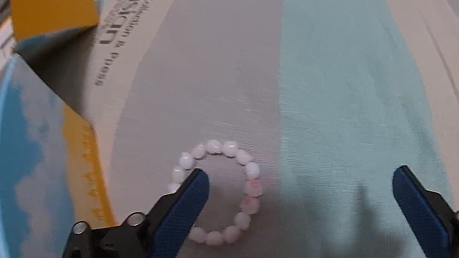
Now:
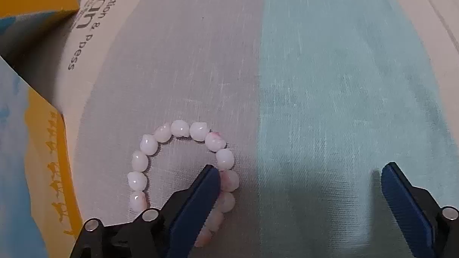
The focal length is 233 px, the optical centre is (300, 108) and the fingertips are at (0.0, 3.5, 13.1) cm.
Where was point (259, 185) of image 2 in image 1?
[280, 192]
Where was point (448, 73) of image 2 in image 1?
[440, 101]
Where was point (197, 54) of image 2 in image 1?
[224, 81]
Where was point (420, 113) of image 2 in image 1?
[414, 138]
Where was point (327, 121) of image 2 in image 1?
[337, 144]
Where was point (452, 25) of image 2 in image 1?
[447, 54]
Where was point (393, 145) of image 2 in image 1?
[390, 164]
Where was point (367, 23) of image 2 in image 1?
[371, 55]
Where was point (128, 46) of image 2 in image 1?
[157, 68]
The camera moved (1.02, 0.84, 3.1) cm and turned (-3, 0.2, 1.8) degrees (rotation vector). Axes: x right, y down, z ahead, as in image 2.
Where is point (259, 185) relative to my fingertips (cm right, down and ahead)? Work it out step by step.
Same point in image 1: (280, 192)
Lens distortion: small
Without the rotation = (280, 192) rotated by (3, -0.2, -1.8) degrees = (282, 179)
Shift in x = 282 - 259 = 23 px
Pixels from centre = 282 - 300 = -18 px
Depth = (focal length * move right - pixels from centre * move ahead) / shift = (233 * 1.02 - (-18) * 3.1) / 23 = (237.66 - (-55.8)) / 23 = 293.46 / 23 = 12.8 cm
Right of the camera ≈ -2.4 cm
Down from the camera ≈ 4.4 cm
From the fingertips = (right, down, depth) - fingertips = (-2.4, 4.4, 12.8) - (0.0, 3.5, 13.1) = (-2.4, 0.9, -0.3) cm
Between the fingers? maybe
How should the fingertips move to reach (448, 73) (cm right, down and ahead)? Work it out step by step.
Same point in image 1: (440, 101)
Lens distortion: too large to triangulate
Estimated depth ≈ 17.2 cm
Right of the camera ≈ 12.9 cm
Down from the camera ≈ -3.1 cm
From the fingertips = (right, down, depth) - fingertips = (12.9, -3.1, 17.2) - (0.0, 3.5, 13.1) = (12.9, -6.6, 4.1) cm
Between the fingers? no
